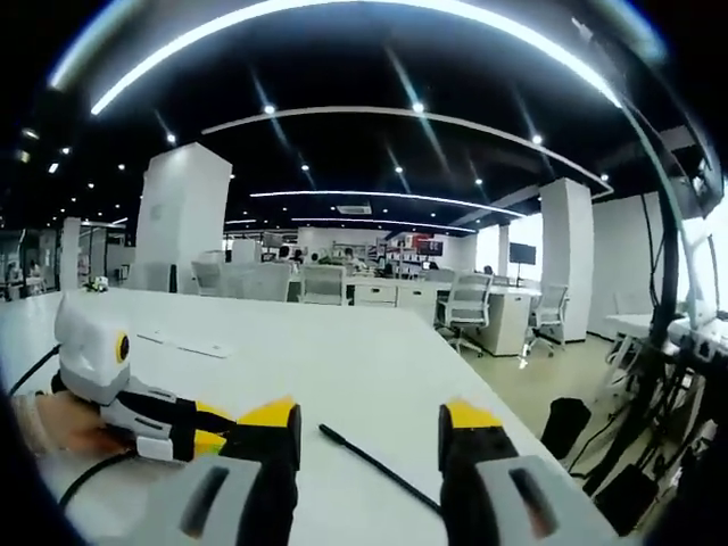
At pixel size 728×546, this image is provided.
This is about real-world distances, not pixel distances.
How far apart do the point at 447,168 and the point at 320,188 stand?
2686mm

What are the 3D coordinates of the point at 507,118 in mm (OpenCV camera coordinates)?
(1804, -2199, 2081)

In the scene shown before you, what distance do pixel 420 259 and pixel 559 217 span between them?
9.535ft

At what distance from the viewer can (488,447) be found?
0.059m

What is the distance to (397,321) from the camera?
770mm

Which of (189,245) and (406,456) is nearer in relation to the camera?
(406,456)

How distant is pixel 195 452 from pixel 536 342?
383.2cm

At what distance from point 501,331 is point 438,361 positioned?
235.5 centimetres

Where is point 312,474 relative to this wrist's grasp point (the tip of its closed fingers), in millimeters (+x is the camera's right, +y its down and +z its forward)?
(-58, 102, 28)

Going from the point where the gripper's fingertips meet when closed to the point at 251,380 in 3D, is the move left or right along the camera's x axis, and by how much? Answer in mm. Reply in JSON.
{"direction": "left", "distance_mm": 183}

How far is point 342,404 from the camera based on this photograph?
0.279m

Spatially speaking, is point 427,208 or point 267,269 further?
point 427,208

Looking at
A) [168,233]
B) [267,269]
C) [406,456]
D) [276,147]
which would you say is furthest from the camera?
[276,147]

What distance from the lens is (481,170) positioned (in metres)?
3.651

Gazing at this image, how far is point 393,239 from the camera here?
201.78 inches

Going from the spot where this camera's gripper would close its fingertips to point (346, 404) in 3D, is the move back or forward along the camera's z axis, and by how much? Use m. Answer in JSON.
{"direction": "forward", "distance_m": 0.154}

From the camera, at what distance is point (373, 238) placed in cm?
514.5

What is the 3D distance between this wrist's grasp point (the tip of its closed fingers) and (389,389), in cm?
21.9

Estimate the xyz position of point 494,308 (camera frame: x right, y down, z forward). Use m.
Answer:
(1.451, 0.214, 2.463)

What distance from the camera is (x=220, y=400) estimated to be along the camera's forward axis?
0.240 m

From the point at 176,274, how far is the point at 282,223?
3040 millimetres

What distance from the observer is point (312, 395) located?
29.5cm

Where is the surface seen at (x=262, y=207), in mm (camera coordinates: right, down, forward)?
(-2366, -1863, 4816)

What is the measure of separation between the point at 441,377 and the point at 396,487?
0.243m

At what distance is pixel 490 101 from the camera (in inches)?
74.08

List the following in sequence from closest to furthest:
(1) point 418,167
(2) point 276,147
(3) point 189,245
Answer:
(3) point 189,245 → (2) point 276,147 → (1) point 418,167

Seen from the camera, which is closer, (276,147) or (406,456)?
(406,456)
